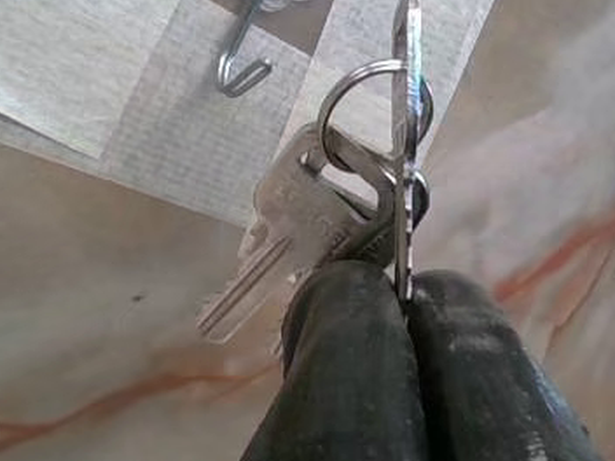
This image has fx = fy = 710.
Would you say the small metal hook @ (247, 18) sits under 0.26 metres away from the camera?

yes

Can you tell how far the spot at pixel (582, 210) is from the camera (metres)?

about 0.182 metres

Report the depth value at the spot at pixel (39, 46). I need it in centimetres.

about 10.6 centimetres

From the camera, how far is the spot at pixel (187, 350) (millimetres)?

about 139 millimetres

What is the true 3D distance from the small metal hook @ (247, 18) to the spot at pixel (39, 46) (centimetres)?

about 3.3 centimetres

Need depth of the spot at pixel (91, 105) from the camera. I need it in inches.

about 4.5 inches

